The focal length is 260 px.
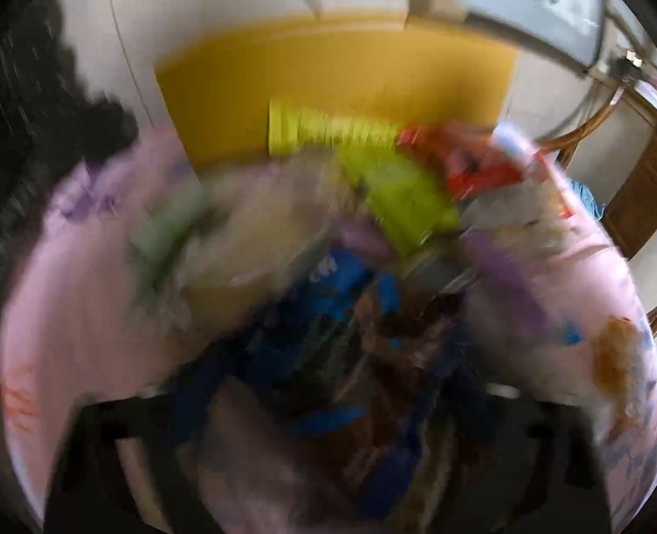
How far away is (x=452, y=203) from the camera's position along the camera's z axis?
5.33 inches

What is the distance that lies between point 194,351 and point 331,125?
179 millimetres

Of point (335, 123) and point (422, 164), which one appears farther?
point (335, 123)

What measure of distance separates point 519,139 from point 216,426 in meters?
0.406

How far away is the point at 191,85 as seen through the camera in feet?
0.449

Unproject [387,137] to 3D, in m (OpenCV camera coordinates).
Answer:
(0.048, -0.104, 0.190)

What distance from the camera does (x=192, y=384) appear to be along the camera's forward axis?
0.077 metres

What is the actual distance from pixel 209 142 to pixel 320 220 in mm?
129

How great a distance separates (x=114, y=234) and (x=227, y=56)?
7.23 inches

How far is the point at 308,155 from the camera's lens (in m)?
0.165

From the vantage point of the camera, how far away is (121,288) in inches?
6.08

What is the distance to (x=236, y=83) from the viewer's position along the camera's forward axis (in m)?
0.148

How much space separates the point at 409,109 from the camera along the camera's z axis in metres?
0.197

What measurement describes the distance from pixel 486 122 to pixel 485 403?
28.2cm

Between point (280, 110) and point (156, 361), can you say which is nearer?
point (156, 361)

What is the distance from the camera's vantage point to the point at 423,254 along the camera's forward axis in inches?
4.96

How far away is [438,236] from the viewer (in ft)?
0.423

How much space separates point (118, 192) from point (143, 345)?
0.204 metres

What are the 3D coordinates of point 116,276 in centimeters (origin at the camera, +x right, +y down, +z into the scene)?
(-17.0, 0.8, 16.1)

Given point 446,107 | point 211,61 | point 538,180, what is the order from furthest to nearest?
point 446,107 → point 538,180 → point 211,61

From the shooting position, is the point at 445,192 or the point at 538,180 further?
the point at 538,180

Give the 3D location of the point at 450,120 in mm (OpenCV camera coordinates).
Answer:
(123, -147, 214)

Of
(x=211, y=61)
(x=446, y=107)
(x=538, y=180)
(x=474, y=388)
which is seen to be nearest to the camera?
(x=474, y=388)
